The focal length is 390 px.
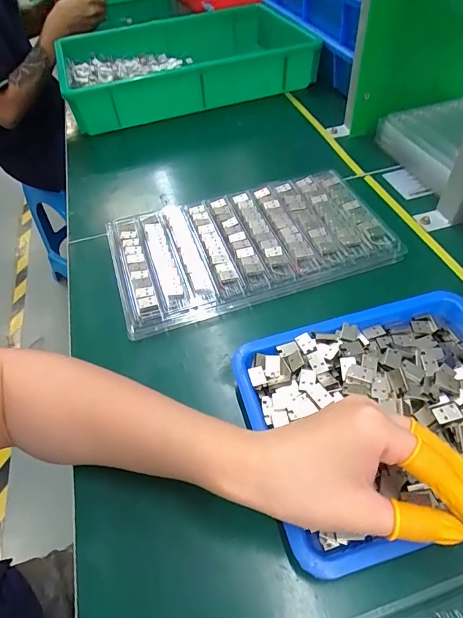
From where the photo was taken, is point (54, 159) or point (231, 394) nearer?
point (231, 394)

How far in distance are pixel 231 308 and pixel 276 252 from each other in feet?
0.263

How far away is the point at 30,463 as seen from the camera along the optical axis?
1.067 m

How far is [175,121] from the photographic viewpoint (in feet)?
2.236

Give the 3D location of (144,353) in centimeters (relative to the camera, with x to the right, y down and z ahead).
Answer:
(-8.4, 4.3, 37.8)

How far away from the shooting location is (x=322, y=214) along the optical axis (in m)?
0.448

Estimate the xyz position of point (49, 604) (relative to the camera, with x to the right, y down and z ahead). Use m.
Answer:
(-0.172, 0.278, 0.369)

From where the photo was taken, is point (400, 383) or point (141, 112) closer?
point (400, 383)

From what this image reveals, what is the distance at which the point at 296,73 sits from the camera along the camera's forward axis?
0.664m

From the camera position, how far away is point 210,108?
68.1 cm

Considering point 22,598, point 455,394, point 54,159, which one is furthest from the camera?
point 54,159

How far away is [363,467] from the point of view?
199mm

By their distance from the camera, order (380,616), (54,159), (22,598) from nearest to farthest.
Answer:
1. (380,616)
2. (22,598)
3. (54,159)

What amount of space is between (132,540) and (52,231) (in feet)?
4.476

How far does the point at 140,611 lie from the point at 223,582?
54 millimetres

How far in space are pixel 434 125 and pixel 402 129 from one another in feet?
0.155

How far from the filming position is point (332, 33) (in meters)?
0.740

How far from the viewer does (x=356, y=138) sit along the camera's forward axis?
1.938 feet

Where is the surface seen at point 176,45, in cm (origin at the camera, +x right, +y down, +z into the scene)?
(-11.1, -53.2, 79.0)

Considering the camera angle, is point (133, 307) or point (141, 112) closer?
point (133, 307)

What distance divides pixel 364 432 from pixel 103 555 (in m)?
0.201

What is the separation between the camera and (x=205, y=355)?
35.5 centimetres

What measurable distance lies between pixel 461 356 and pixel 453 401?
0.051m
